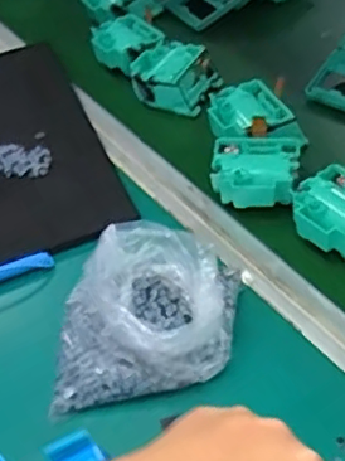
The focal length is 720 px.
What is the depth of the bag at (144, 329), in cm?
51.5
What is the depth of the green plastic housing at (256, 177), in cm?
63.3
